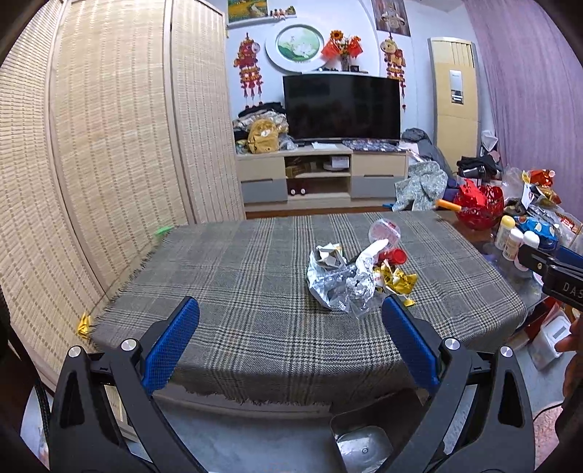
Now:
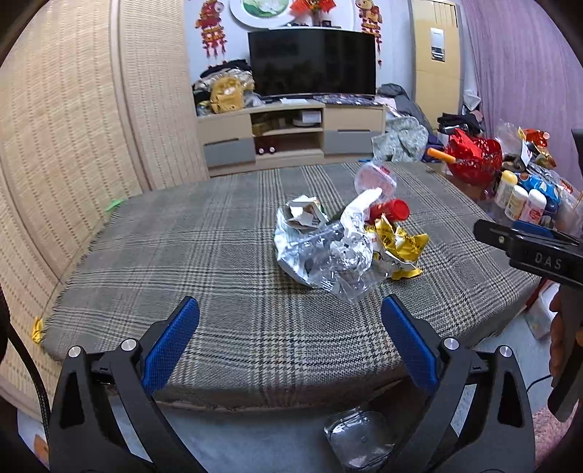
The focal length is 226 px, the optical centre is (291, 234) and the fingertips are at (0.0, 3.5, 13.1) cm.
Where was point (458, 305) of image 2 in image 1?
[442, 328]
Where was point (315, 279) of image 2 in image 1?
[334, 302]
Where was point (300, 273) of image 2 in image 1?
[324, 299]
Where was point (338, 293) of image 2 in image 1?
[348, 312]
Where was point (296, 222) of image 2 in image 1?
[323, 263]
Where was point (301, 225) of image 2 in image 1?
[327, 265]
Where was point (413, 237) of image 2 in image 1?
[405, 276]
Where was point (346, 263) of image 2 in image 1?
[356, 293]
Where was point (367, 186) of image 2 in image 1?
[377, 237]
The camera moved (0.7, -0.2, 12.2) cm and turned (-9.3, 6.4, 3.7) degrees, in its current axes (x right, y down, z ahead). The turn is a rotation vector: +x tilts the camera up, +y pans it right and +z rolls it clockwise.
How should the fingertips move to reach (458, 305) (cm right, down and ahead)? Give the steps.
In image 1: (442, 328)
Lens distortion: large, but it mostly cancels out here
With the camera's turn undone = (442, 328) rotated by (9.3, -6.4, -3.7) degrees = (406, 275)
Shift in x = 406 - 458 = -52 px
Pixels from centre = 406 - 291 = 115 px
Depth = (focal length * move right - pixels from centre * move ahead) / shift = (226 * 0.7 - 115 * 12.2) / (-52) = (158.2 - 1403) / (-52) = -1244.8 / (-52) = 23.9 cm
Right of the camera: about 23.3 cm
Down from the camera: about 9.9 cm
From the fingertips = (right, down, depth) - fingertips = (23.3, 9.9, 23.9) - (0.0, 3.5, 13.1) = (23.3, 6.4, 10.8) cm
Between the fingers? no
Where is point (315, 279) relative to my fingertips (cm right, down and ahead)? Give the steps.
In image 1: (334, 302)
Lens distortion: too large to triangulate
Estimated depth: about 27.1 cm
Right of the camera = (x - centre x) * depth / focal length = (315 - 291) * 27.1 / 226 = 2.9 cm
Down from the camera = (y - centre y) * depth / focal length = (279 - 234) * 27.1 / 226 = 5.4 cm
From the fingertips = (right, down, depth) - fingertips = (2.9, 5.4, 27.1) - (0.0, 3.5, 13.1) = (2.9, 1.9, 14.0) cm
Between the fingers? no
